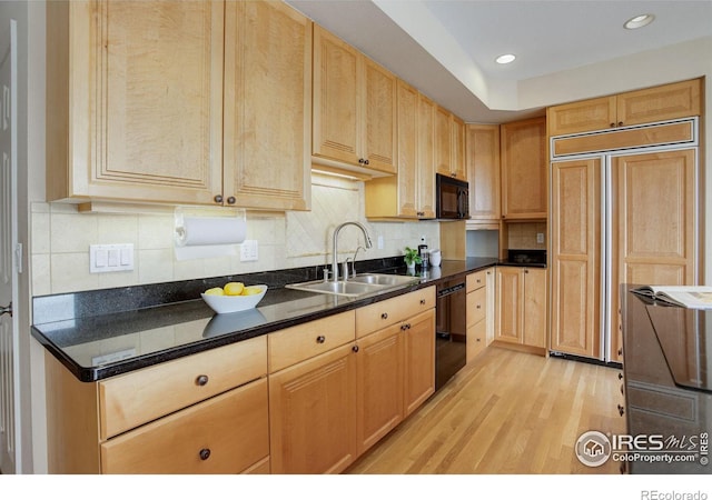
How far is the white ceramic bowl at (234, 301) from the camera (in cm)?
138.5
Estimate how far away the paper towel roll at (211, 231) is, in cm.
150.2
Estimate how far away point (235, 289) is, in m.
1.463
